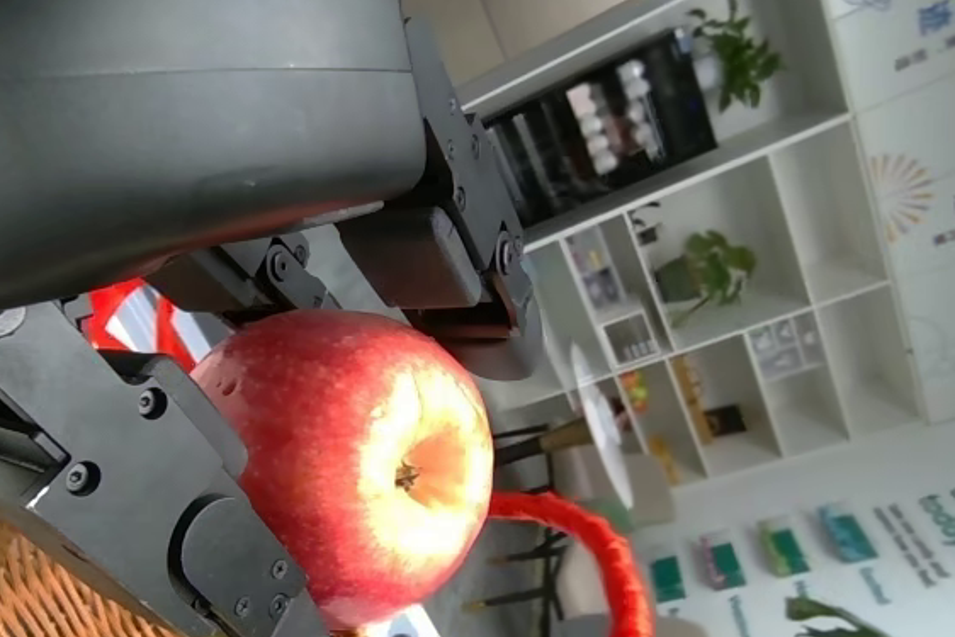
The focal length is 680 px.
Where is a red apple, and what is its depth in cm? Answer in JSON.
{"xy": [361, 422], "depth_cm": 12.3}
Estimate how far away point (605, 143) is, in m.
3.301
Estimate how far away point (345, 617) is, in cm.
13.0
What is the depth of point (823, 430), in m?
3.614
